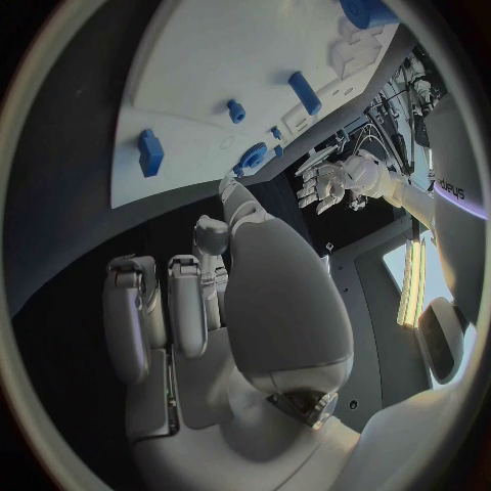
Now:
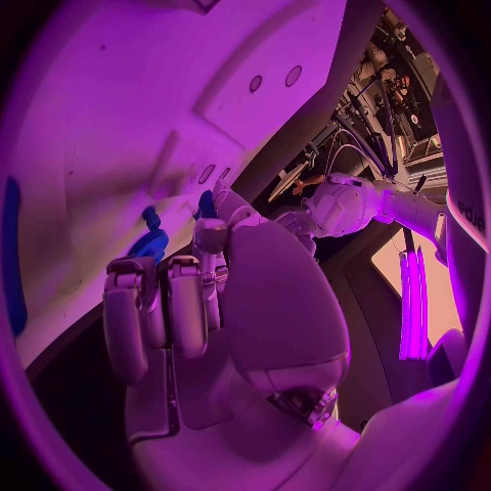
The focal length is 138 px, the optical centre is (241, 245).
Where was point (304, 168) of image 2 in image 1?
[333, 151]
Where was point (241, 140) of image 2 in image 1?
[319, 113]
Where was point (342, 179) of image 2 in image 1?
[366, 154]
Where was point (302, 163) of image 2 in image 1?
[331, 145]
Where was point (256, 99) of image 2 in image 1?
[332, 97]
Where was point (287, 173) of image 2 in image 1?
[317, 152]
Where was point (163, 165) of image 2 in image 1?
[297, 109]
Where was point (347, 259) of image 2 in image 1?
[360, 251]
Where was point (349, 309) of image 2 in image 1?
[354, 297]
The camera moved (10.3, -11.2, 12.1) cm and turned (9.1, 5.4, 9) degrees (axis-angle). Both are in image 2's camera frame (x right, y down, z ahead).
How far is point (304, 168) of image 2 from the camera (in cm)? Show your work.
In image 1: (333, 151)
Lens distortion: too large to triangulate
Depth ≈ 126.5 cm
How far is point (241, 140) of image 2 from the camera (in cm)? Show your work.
In image 1: (319, 113)
Lens distortion: too large to triangulate
Depth ≈ 13.1 cm
